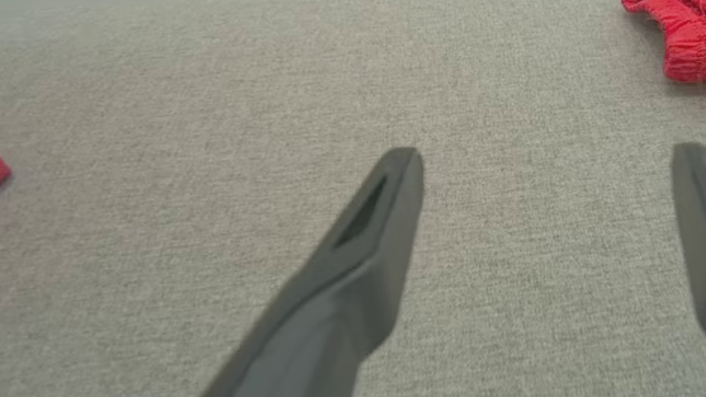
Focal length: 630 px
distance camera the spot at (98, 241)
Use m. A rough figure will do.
Estimated at 0.28 m.
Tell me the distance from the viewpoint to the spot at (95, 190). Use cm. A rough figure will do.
Looks like 30 cm.
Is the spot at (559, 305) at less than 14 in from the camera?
yep
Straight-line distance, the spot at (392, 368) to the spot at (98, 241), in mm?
Around 134 mm.
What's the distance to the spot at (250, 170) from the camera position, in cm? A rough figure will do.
About 28 cm from the camera.
